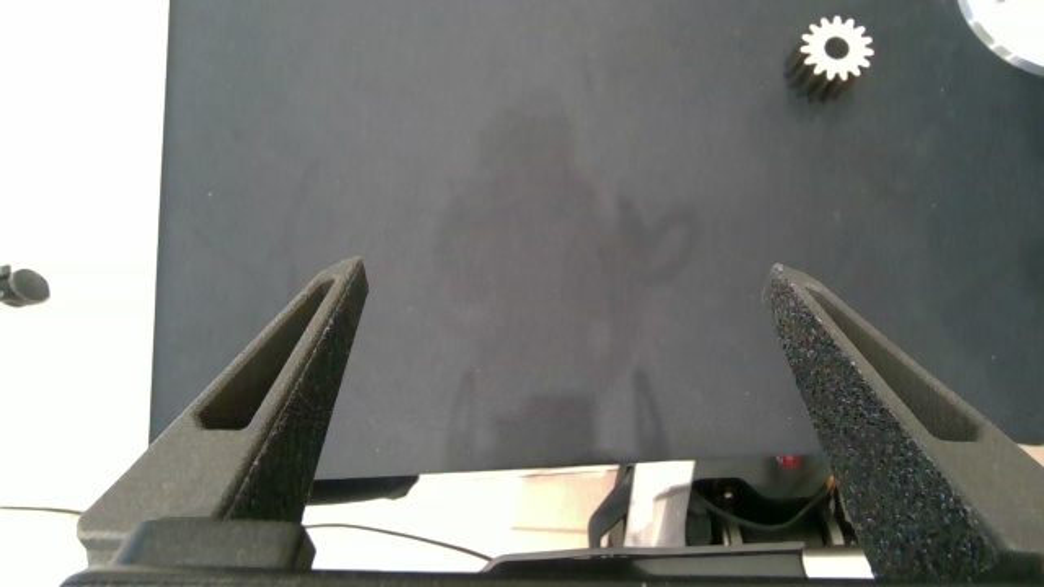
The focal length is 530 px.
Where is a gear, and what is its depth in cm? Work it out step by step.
Pixel: (827, 62)
Edges: (806, 34), (852, 81)
Size in pixels = √((852 - 806)² + (81 - 34)²) = 66 px
Real size ≈ 4.0 cm
Depth = focal length × real size / size in pixels = 530 × 4.0 / 66 = 32.1 cm
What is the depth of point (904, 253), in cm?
32.8
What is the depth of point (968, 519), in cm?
6.6
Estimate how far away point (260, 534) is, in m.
0.061
